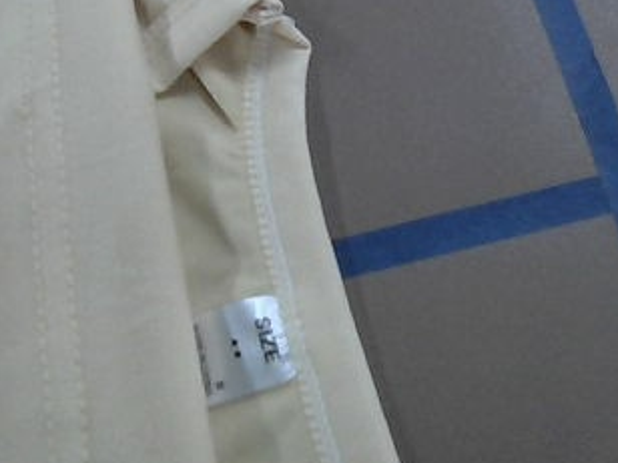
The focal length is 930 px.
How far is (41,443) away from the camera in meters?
0.20

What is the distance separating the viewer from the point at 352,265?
0.22m

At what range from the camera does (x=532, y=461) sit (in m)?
0.20

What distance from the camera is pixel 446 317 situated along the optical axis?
0.21 m

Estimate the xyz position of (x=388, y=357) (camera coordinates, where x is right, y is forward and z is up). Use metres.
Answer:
(0.018, 0.209, -0.028)

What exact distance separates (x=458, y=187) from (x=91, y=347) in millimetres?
89

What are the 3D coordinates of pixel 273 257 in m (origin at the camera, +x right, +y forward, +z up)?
(-0.008, 0.215, -0.006)

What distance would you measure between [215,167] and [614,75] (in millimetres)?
101

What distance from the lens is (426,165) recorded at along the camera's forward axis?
22.3 cm

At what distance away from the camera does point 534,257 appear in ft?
0.69

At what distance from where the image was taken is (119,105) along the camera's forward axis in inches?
8.66

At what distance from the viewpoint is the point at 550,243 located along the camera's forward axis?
21.1 cm

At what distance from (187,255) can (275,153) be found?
32 mm

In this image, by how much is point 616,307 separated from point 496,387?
0.03 m

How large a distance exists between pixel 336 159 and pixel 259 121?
0.02 meters

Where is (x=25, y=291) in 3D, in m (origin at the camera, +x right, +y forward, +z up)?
(-0.060, 0.209, -0.012)

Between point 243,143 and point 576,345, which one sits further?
point 243,143

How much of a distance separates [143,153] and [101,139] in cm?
1.0

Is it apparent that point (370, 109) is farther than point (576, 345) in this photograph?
Yes

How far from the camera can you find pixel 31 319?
0.675 ft
